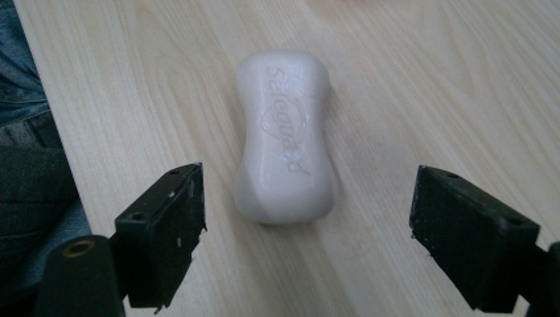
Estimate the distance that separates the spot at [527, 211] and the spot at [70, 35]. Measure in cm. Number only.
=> 29.7
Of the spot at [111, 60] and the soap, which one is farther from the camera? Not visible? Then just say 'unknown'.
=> spot at [111, 60]
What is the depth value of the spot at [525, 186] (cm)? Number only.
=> 17.3
